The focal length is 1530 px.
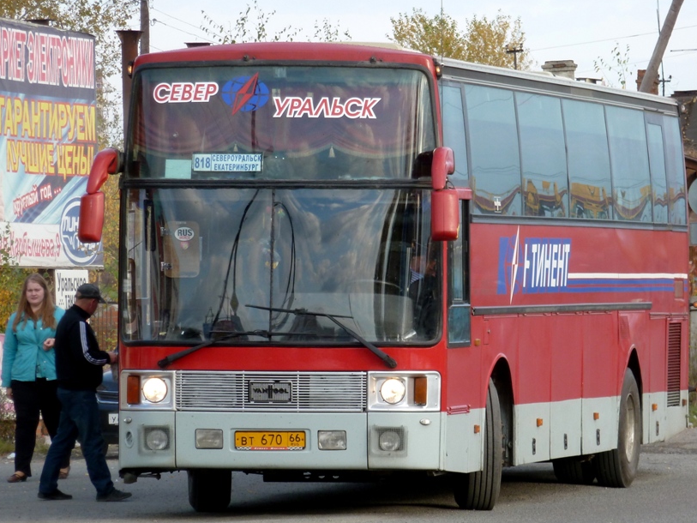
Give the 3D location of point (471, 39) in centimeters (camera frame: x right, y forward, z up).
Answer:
(542, 6716, 973)

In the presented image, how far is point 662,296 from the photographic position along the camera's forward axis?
52.2 feet

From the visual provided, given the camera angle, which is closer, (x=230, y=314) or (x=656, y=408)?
(x=230, y=314)

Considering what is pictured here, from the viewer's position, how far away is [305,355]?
35.3 ft

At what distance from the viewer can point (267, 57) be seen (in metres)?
11.2

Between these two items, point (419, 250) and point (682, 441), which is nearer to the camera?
point (419, 250)

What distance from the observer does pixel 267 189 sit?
35.9 ft

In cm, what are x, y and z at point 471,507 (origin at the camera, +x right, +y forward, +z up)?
(97, 1201, -193)

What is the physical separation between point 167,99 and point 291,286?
1662 mm

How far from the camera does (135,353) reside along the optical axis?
10954mm

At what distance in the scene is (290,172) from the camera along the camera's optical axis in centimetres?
1098

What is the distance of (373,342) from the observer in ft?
35.2

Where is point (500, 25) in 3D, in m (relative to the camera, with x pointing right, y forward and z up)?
(6.78, 68.33, 10.55)

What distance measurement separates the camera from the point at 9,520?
11.3 m

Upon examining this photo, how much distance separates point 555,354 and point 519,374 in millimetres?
841

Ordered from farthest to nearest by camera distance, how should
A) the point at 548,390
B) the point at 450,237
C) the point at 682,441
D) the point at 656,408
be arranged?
the point at 682,441 → the point at 656,408 → the point at 548,390 → the point at 450,237

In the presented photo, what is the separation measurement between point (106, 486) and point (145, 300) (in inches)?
96.6

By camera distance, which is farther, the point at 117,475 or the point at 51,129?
the point at 51,129

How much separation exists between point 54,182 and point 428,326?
1359 cm

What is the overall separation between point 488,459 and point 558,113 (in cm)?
356

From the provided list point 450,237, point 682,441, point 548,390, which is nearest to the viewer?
point 450,237

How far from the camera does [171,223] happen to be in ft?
36.1

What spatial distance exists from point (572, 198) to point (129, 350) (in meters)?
4.61
